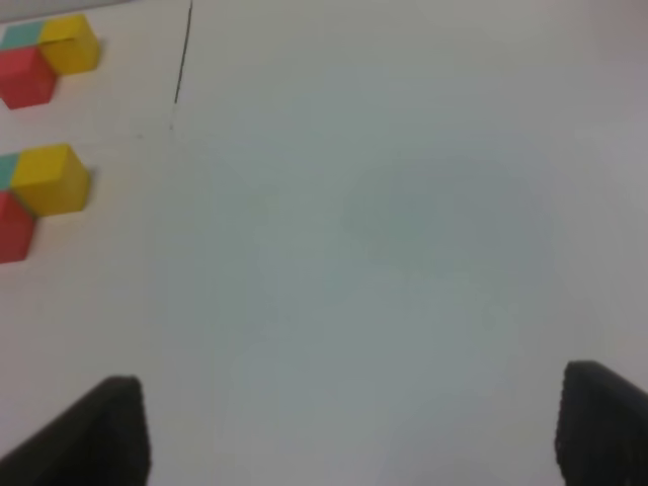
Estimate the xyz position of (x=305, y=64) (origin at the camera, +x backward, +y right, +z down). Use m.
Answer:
(-0.529, -0.018, -0.154)

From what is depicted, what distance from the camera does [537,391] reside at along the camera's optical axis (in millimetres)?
334

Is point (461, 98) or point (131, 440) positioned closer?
point (131, 440)

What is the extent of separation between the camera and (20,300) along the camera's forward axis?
41.3cm

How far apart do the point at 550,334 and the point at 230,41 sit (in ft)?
1.251

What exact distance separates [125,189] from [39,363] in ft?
0.470

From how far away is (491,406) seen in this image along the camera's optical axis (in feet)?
1.092

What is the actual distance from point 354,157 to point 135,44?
0.262 metres

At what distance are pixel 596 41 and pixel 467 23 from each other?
105 mm

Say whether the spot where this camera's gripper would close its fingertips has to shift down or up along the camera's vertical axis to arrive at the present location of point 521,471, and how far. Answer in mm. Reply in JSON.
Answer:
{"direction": "down", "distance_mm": 84}

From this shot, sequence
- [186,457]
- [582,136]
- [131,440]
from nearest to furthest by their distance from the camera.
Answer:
[131,440]
[186,457]
[582,136]

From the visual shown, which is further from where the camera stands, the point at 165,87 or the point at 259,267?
the point at 165,87

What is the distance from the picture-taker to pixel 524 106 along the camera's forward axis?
1.529 feet

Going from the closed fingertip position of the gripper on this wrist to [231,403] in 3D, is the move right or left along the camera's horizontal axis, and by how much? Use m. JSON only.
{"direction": "left", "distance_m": 0.056}

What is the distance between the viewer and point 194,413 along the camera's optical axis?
35.1cm

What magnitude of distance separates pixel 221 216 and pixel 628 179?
0.276 metres

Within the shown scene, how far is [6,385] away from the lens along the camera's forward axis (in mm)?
375

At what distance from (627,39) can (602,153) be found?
0.432ft

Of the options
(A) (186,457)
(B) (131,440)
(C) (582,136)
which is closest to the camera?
(B) (131,440)

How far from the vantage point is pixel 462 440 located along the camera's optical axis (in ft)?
1.063

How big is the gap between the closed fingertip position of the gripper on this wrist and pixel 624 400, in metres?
0.050

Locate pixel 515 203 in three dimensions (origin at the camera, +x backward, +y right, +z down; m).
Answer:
(-0.413, 0.126, -0.027)

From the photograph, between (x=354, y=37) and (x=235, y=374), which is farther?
(x=354, y=37)

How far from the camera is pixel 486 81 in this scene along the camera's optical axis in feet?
1.600

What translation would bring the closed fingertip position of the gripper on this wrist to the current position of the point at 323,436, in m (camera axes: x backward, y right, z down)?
(-0.214, -0.004, 0.074)

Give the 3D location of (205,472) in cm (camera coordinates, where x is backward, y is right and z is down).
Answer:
(-33.0, -6.4, 12.1)

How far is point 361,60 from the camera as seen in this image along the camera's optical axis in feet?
1.714
